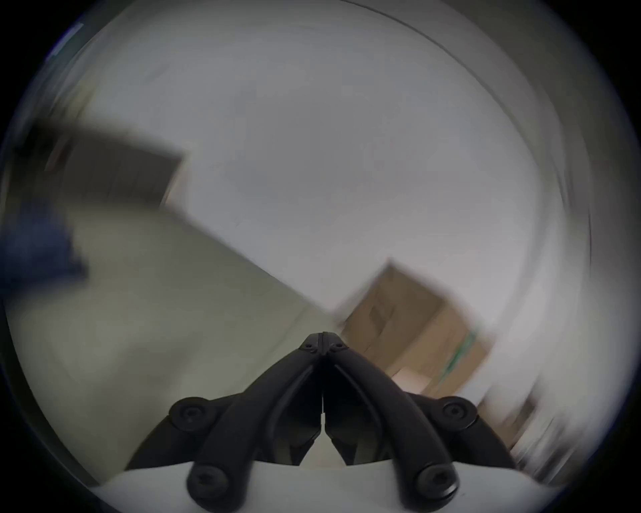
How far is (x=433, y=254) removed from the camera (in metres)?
1.169

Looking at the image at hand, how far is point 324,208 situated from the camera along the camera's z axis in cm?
109.7

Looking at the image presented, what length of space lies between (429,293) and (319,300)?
668mm

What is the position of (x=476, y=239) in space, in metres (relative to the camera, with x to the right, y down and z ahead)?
(1.215, -0.137, 1.143)

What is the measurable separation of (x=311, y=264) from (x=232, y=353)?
0.751 metres

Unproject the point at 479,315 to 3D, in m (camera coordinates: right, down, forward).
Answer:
(1.480, 0.541, 1.301)

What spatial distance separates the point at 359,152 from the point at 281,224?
0.647 metres

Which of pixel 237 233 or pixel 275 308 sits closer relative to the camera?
pixel 275 308

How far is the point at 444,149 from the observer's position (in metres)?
1.023

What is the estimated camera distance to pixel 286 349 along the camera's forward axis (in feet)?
2.331

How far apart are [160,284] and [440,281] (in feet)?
5.130

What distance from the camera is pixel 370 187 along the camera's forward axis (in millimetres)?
1076

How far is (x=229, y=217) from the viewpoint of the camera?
3.440ft

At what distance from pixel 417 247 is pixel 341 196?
608mm

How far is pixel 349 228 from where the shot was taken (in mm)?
1126

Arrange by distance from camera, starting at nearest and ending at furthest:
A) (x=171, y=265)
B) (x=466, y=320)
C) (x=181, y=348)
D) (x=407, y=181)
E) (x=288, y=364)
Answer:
(x=288, y=364) < (x=181, y=348) < (x=171, y=265) < (x=466, y=320) < (x=407, y=181)

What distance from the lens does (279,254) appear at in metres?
1.113

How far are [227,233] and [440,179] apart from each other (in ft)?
4.739

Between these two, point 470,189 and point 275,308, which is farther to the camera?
point 470,189

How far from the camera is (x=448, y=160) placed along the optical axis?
103.9 cm

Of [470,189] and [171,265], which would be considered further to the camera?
[470,189]

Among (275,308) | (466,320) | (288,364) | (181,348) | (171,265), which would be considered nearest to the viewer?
(288,364)

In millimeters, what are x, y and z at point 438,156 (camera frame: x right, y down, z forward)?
(819, -697, 1035)
